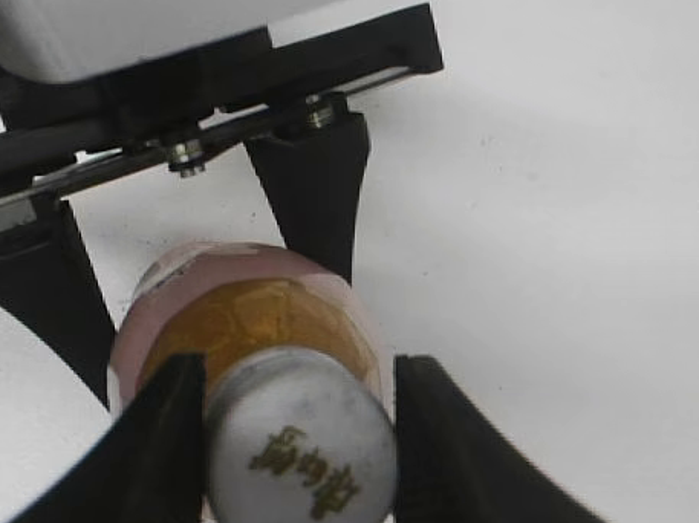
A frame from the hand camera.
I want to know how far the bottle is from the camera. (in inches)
~4.3 inches.
